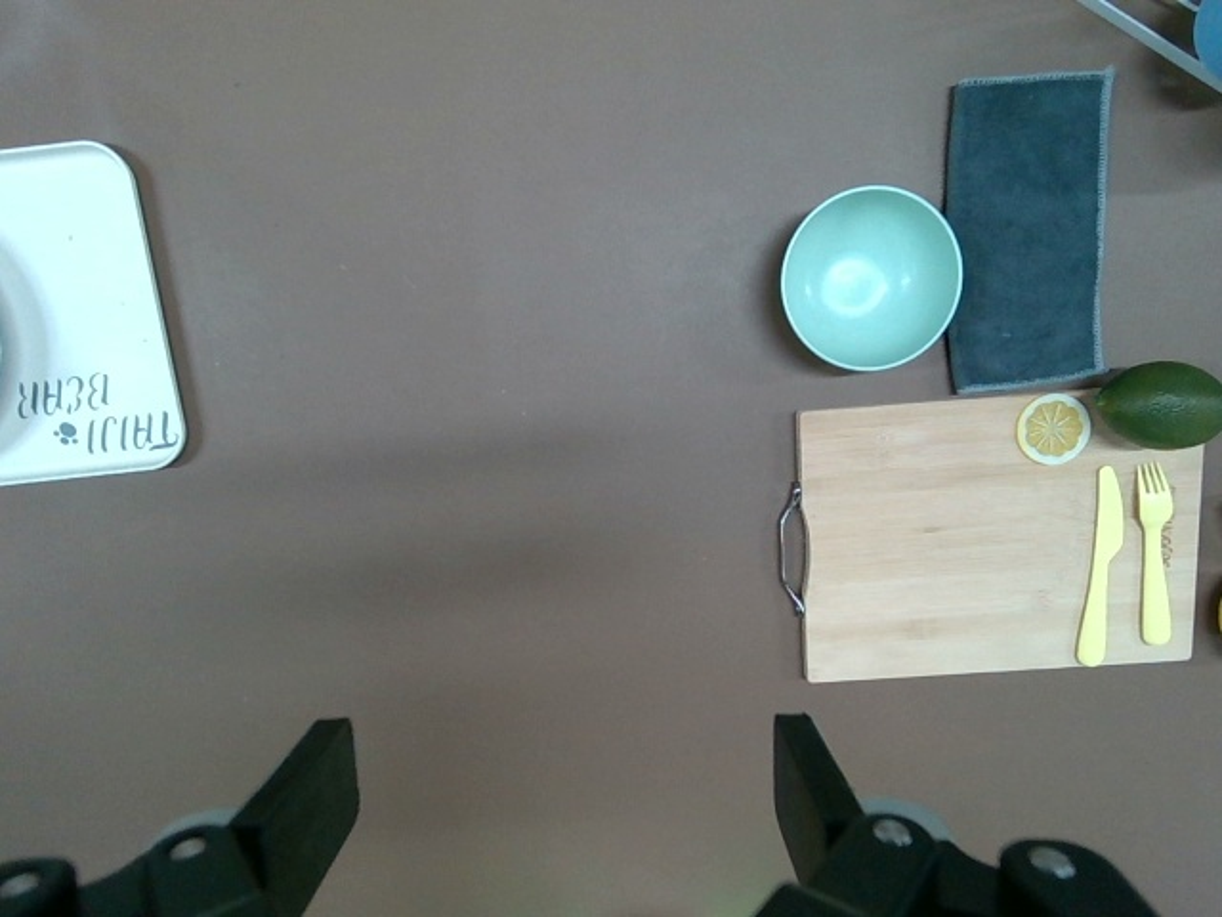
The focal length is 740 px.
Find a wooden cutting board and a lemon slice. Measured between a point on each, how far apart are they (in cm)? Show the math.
Wooden cutting board: at (948, 543), depth ≈ 61.5 cm
Lemon slice: at (1054, 425), depth ≈ 59.3 cm
Gap across the image ≈ 12.5 cm
Depth gap = 61.5 - 59.3 = 2.2 cm
Total distance = √(gap across the image² + depth gap²) = √(12.5² + 2.2²) = 12.7 cm
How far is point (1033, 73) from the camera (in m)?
0.563
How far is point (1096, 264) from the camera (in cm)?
58.2
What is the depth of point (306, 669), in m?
0.660
